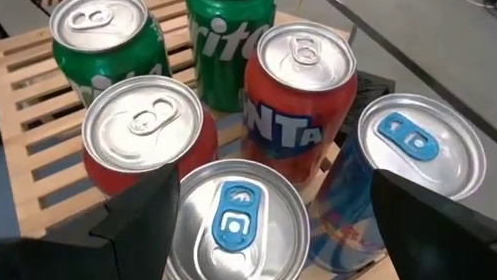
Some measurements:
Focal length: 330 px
Determine whether point 167,117 or the blue-tabbed can located at 237,226 is closer to the camera. Answer in JSON.
Answer: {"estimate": "blue-tabbed can located at 237,226"}
Let me know the depth of point 436,183. (in inches) Answer in JSON.
Answer: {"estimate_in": 4.8}
Along the viewing direction, how far away is point 199,169, in inches? Answer in JSON.
Answer: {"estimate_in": 4.8}
Distance of point 451,168 from the lens, in inches? Answer in JSON.
Answer: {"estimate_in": 5.0}
